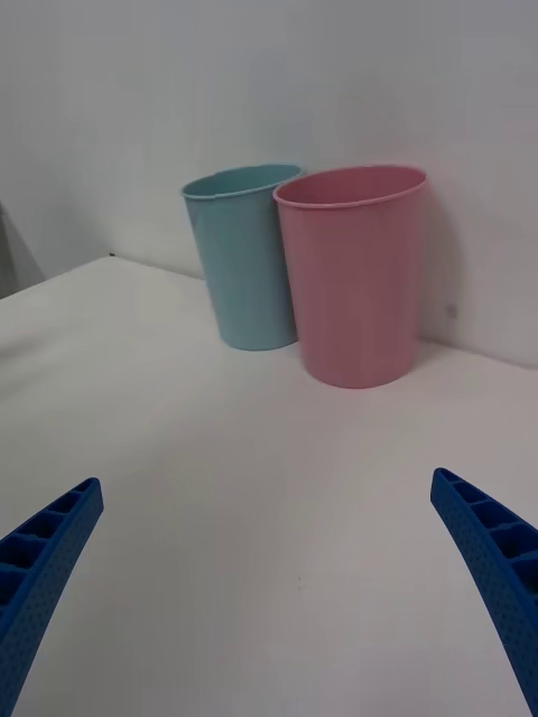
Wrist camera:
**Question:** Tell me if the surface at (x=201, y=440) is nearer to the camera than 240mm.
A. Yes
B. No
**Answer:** B. No

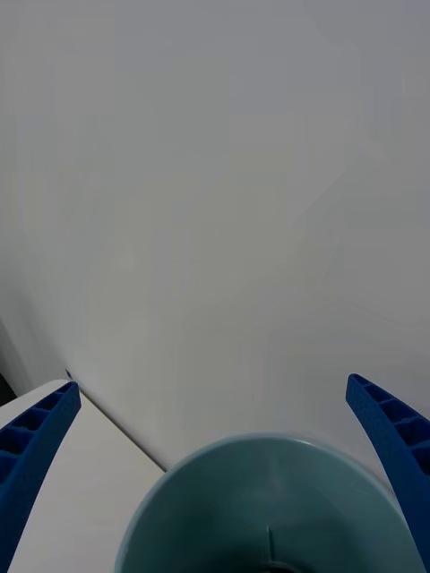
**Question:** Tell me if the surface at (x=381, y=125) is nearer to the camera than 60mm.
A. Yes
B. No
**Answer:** B. No

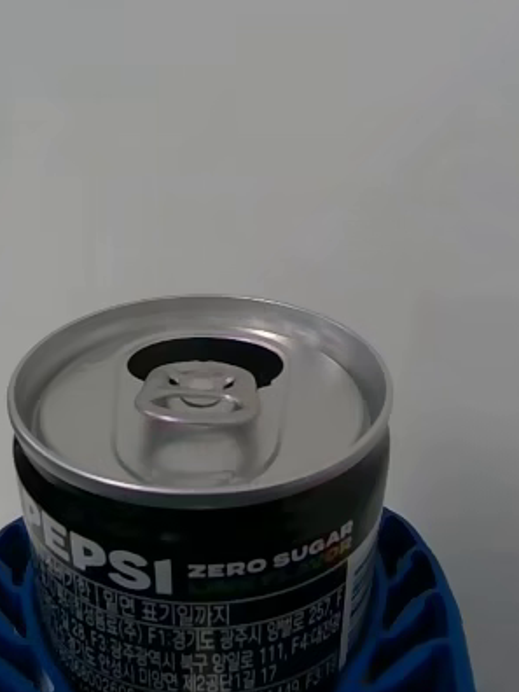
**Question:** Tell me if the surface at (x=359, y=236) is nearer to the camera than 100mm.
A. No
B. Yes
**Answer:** A. No

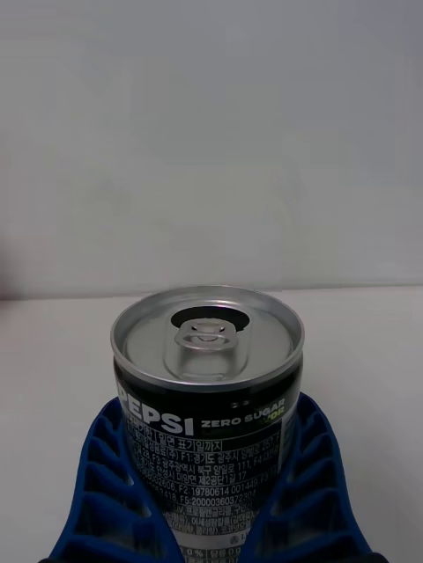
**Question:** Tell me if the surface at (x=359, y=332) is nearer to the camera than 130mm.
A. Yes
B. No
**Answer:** B. No

